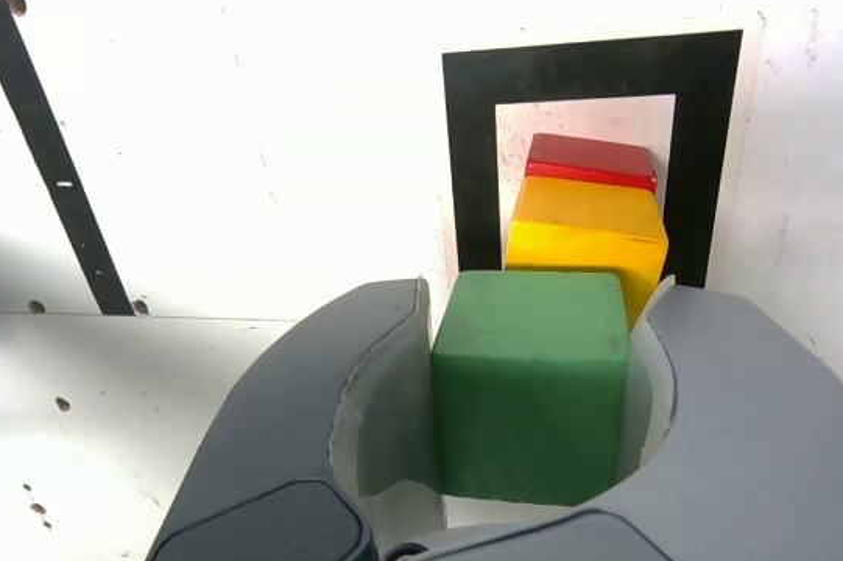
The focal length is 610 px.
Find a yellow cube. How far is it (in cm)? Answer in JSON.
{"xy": [574, 225], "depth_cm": 15.4}
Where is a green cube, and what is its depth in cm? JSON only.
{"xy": [543, 379], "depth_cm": 11.5}
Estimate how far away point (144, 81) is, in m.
0.241
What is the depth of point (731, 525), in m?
0.062
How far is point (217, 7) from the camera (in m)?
0.220
